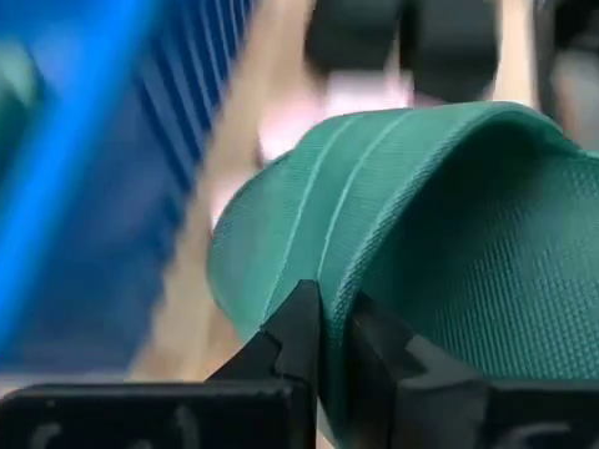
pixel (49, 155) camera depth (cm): 16.0
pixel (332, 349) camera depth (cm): 8.8
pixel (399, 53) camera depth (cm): 45.4
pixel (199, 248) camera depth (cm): 36.4
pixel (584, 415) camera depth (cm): 3.6
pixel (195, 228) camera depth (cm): 37.0
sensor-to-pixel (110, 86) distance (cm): 17.9
